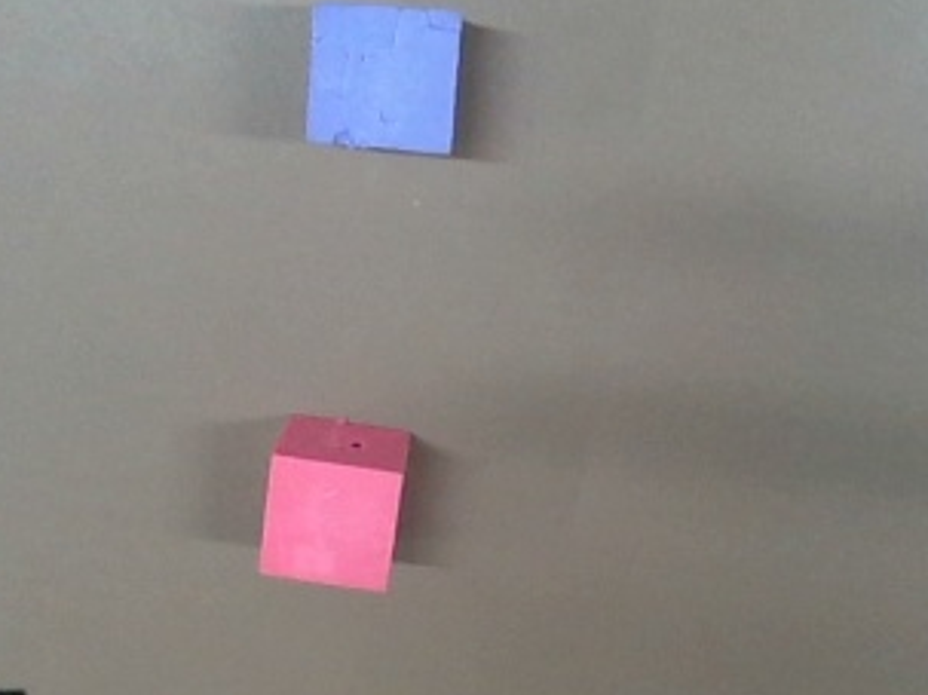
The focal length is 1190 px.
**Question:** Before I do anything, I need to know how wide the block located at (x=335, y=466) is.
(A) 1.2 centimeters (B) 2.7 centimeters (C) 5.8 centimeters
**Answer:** (C)

